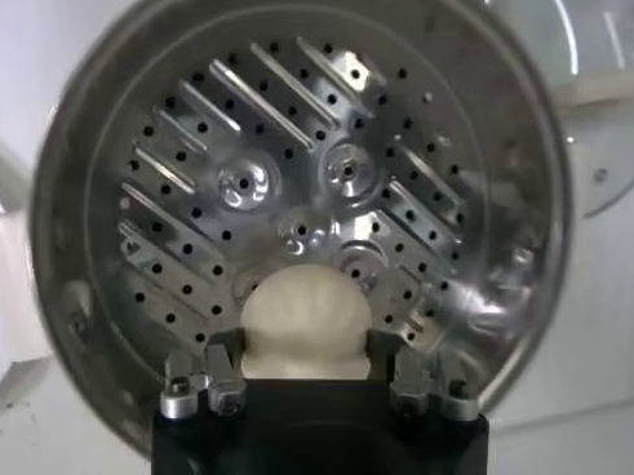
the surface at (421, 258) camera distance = 317 mm.
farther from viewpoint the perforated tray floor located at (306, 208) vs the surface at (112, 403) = The perforated tray floor located at (306, 208).
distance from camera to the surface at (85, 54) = 181 mm.
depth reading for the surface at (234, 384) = 151 mm.
